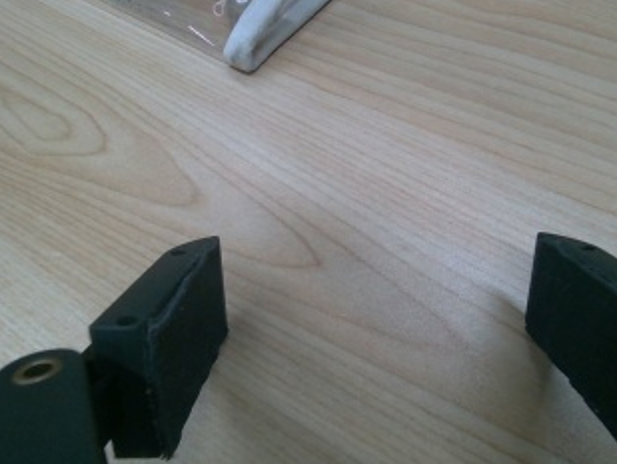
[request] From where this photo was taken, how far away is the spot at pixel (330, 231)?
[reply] About 11.6 centimeters.
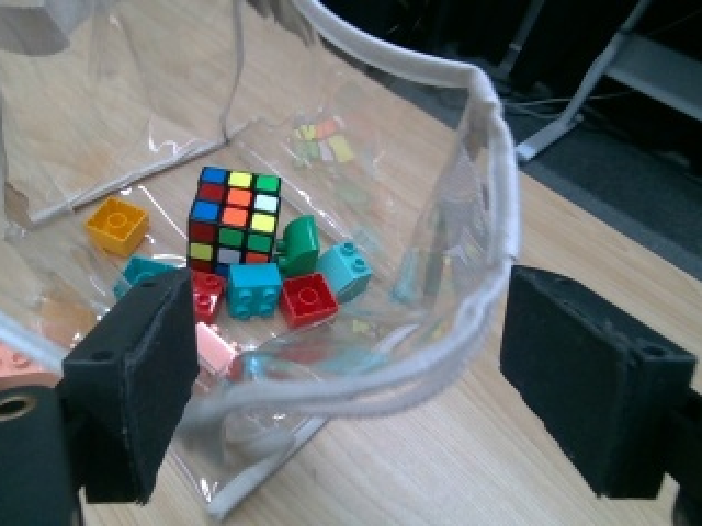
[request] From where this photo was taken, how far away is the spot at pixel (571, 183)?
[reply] About 170.1 centimeters.
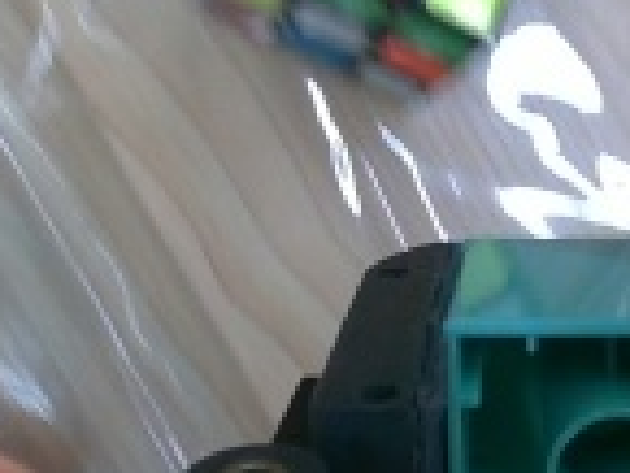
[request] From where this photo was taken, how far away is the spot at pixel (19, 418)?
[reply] About 21.7 centimeters.
